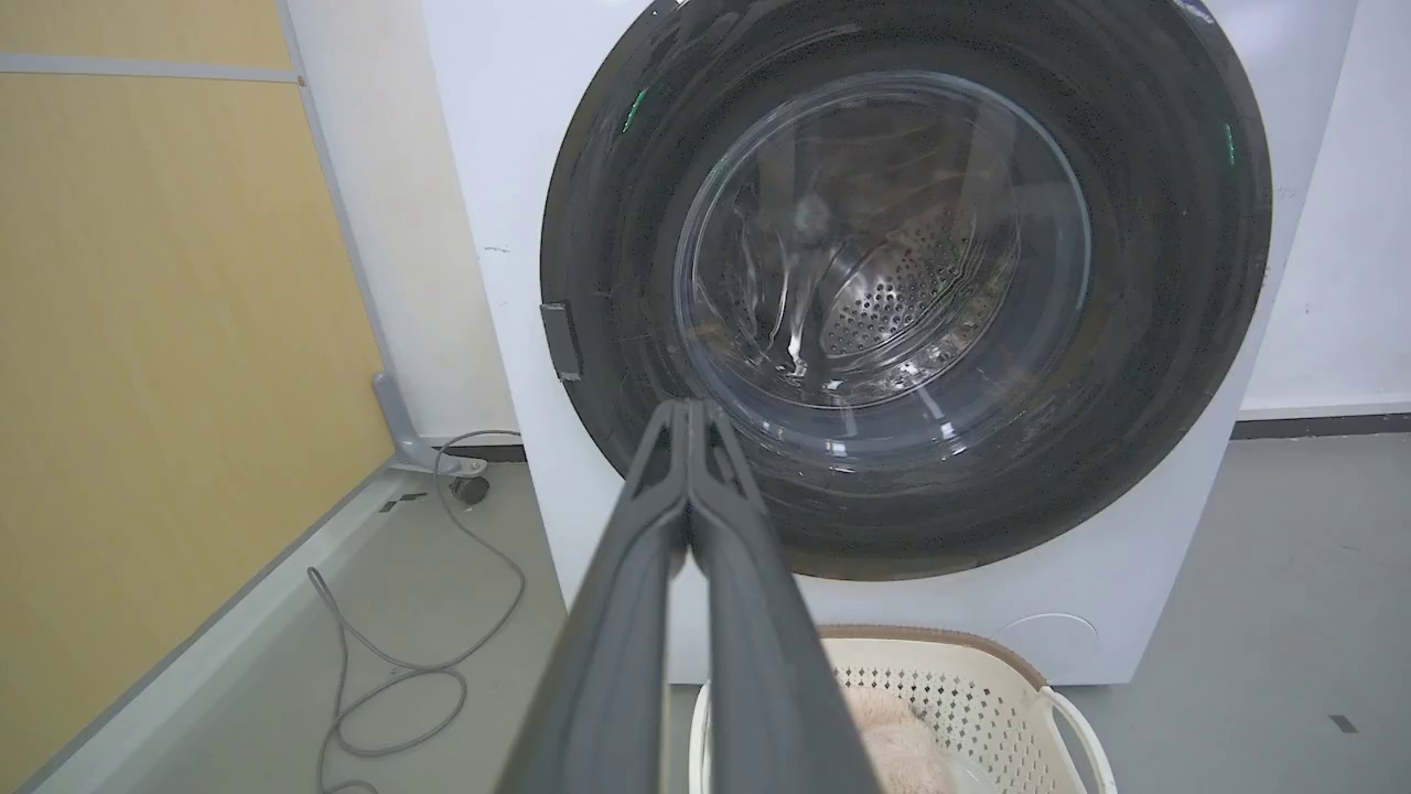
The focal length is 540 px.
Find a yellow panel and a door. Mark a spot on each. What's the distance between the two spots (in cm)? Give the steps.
Yellow panel: at (165, 386), depth ≈ 67.4 cm
Door: at (1156, 332), depth ≈ 36.4 cm
Offset in the image plane ≈ 100.6 cm
Depth offset = 67.4 - 36.4 = 31.0 cm
Total distance = √(offset in the image plane² + depth offset²) = √(100.6² + 31.0²) = 105.3 cm
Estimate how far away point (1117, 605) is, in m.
0.51
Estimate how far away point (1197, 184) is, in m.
0.32
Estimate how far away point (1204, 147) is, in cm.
30.9
